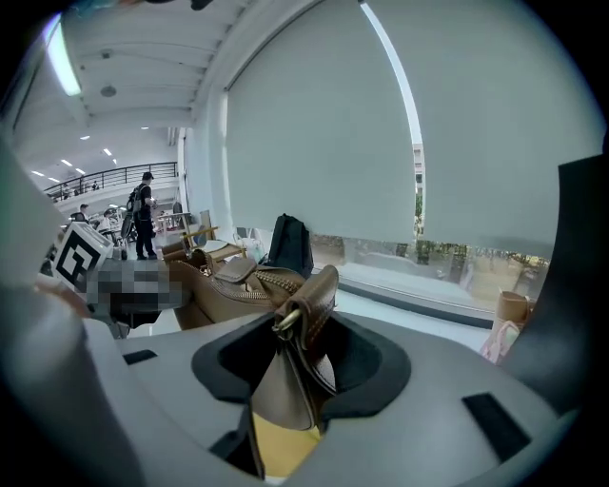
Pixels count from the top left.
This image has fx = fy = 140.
<question>What's the depth to point <254, 214>?</question>
<answer>Around 1.21 m</answer>
<question>Say the depth of point <398, 234>.</question>
<answer>Around 0.56 m</answer>
<question>For this photo, is point <238, 204> or point <175, 199> closer to the camera?</question>
<answer>Point <238, 204></answer>
